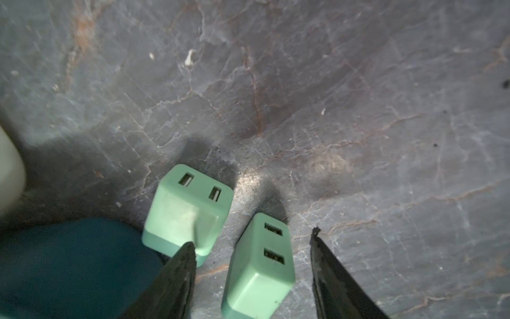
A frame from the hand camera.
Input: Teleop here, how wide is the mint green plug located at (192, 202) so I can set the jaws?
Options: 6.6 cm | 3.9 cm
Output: 3.9 cm
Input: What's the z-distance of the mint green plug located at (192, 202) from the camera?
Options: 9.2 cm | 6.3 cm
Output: 9.2 cm
